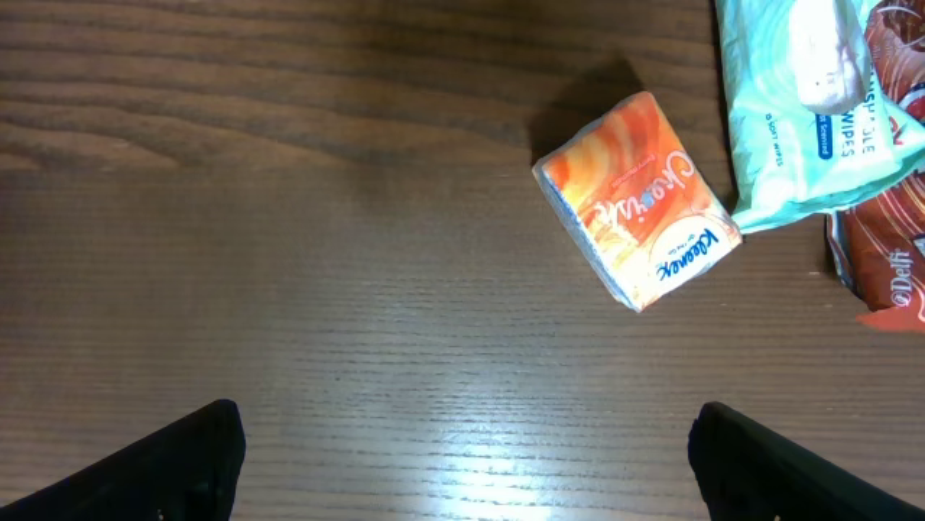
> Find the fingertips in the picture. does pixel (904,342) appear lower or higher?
Pixel (904,342) is higher in the picture.
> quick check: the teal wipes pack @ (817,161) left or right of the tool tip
Right.
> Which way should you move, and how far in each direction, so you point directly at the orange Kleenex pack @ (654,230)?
0.073 m right and 0.003 m up to line up with the orange Kleenex pack @ (654,230).
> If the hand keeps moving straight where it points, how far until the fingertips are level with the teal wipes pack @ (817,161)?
0.108 m in the pointing direction.
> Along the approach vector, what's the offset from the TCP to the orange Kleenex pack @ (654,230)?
0.098 m in the pointing direction.
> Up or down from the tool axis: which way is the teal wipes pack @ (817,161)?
To aim directly at the teal wipes pack @ (817,161), the end effector must shift, in its own frame, up.
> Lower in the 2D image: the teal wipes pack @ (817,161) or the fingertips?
In the 2D image, the fingertips appear lower than the teal wipes pack @ (817,161).
